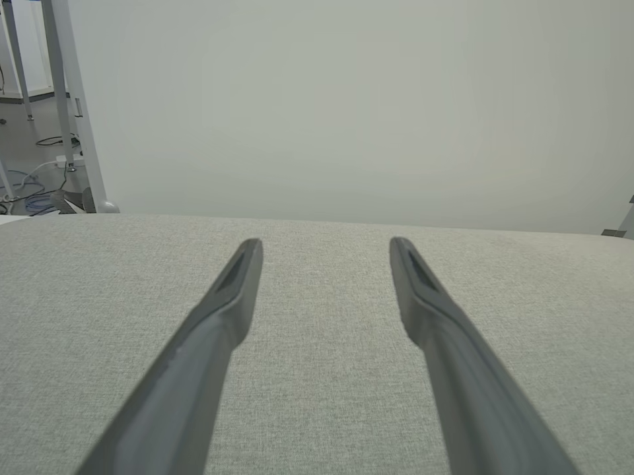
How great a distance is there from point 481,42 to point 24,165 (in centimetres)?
187.0

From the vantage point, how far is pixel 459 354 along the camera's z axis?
67 millimetres

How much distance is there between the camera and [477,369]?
63mm

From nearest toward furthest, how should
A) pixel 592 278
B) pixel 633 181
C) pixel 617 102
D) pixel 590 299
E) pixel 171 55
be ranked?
pixel 590 299 < pixel 592 278 < pixel 171 55 < pixel 617 102 < pixel 633 181

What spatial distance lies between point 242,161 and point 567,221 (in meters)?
0.75

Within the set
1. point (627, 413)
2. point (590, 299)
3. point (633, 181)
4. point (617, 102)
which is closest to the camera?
point (627, 413)

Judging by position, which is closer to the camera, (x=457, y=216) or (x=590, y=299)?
(x=590, y=299)

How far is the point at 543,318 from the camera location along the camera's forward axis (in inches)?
12.70

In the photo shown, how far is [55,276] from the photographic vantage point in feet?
1.00

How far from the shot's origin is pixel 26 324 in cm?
25.5

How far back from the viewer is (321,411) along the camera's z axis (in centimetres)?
22.1

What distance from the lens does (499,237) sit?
50.2 cm

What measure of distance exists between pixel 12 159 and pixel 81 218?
158.9 centimetres

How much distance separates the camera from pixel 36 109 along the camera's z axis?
2157mm

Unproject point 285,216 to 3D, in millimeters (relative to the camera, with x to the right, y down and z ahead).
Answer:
(-71, -49, 720)

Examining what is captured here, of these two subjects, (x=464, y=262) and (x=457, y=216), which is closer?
(x=464, y=262)

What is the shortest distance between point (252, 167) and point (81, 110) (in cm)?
34.2

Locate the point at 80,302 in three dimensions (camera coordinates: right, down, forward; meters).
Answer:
(-0.210, 0.058, 0.280)

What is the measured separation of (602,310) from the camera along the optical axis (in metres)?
0.35

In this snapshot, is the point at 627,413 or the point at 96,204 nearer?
the point at 627,413

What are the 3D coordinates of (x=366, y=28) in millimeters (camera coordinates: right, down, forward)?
(85, -358, 535)

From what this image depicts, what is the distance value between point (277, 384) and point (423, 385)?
109mm

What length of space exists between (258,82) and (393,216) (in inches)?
15.44
